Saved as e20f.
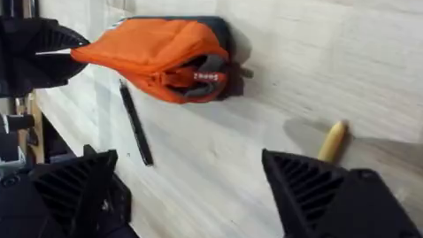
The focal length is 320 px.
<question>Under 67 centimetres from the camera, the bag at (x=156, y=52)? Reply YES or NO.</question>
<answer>YES.</answer>
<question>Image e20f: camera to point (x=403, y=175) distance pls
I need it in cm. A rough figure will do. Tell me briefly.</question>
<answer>Somewhere near 22 centimetres.</answer>
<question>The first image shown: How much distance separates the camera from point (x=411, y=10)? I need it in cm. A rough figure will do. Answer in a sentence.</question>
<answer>I'd estimate 20 centimetres.</answer>
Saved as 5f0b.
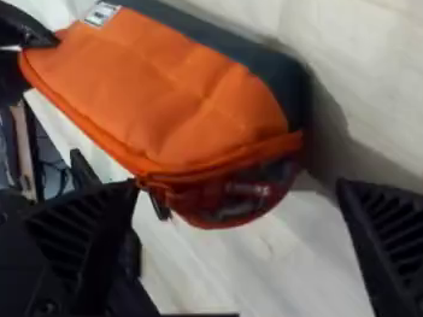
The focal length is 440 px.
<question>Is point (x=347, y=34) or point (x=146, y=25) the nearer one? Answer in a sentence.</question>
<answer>That would be point (x=347, y=34).</answer>
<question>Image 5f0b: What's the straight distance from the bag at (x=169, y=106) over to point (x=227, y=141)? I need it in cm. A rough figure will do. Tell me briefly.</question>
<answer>Roughly 4 centimetres.</answer>
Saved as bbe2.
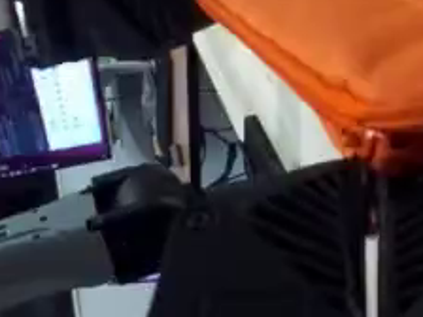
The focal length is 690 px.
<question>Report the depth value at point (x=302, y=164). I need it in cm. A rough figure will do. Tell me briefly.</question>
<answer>54 centimetres, roughly.</answer>
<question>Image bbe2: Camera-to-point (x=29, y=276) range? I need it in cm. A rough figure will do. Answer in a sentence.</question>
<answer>Its depth is about 55 centimetres.</answer>
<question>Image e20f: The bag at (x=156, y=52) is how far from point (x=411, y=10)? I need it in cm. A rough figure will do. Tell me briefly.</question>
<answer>Roughly 18 centimetres in a straight line.</answer>
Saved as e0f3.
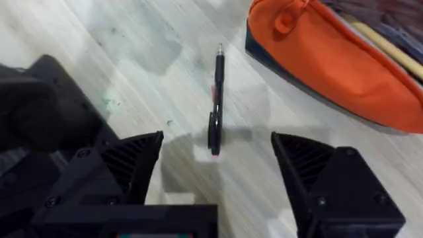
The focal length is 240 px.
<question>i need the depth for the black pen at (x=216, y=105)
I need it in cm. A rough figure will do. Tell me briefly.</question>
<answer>Somewhere near 31 centimetres.</answer>
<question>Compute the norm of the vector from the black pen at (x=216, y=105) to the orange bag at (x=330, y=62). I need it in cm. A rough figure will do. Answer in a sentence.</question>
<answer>My estimate is 14 centimetres.</answer>
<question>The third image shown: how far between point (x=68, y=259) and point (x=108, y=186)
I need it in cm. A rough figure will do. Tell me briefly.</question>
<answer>About 7 centimetres.</answer>
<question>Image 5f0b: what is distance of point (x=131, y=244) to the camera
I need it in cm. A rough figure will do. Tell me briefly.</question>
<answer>About 51 centimetres from the camera.</answer>
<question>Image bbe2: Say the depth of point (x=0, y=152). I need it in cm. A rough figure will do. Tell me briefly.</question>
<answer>Maybe 244 centimetres.</answer>
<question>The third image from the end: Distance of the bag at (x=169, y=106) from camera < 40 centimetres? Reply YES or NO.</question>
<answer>YES.</answer>
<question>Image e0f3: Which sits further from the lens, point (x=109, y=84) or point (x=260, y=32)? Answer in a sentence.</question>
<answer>Point (x=109, y=84) lies farther out.</answer>
